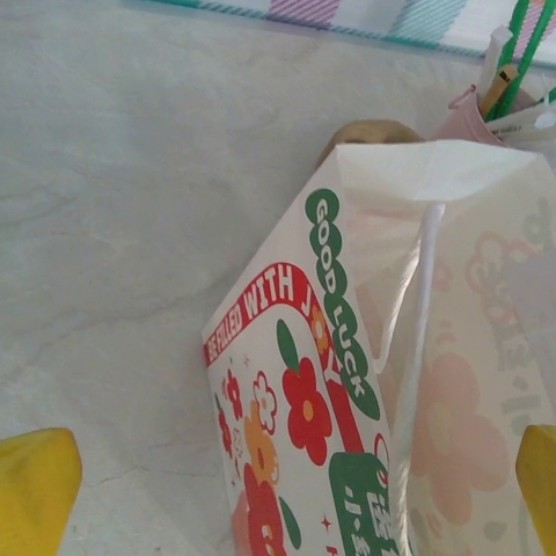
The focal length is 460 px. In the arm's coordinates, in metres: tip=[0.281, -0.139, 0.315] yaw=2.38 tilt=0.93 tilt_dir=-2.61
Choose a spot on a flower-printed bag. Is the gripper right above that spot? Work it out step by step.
Flower-printed bag: pixel (314, 336)
Spot straight below the gripper: (161, 475)
Error right in the image ≈ 0.035 m
Error up in the image ≈ 0.050 m
Image right, in the arm's axes = (cos(yaw), sin(yaw)) = (cos(2.38), sin(2.38)) = (-0.724, 0.690)
Image up, in the arm's axes = (-sin(yaw), cos(yaw)) = (-0.690, -0.724)
Move = error right * image right + error up * image up = 0.035 * (-0.724, 0.690) + 0.050 * (-0.690, -0.724) = (-0.060, -0.012) m
Target = tip + move = (0.281, -0.139) + (-0.060, -0.012) = (0.221, -0.151) m
Length of the move = sqrt((-0.060)^2 + (-0.012)^2) = 0.061 m
Lined up (within 0.02 m)? 0.061 >= 0.02, so no
